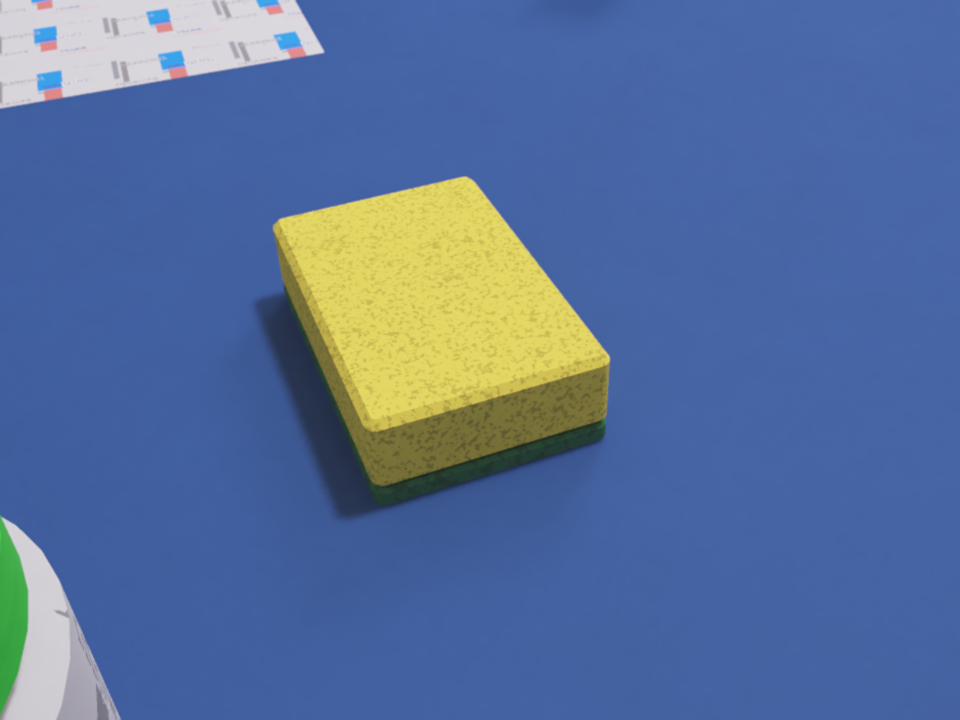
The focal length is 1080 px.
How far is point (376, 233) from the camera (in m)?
0.312
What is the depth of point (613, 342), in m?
0.315
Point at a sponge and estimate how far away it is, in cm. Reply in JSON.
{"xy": [439, 338], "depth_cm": 27.4}
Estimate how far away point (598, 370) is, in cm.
26.7
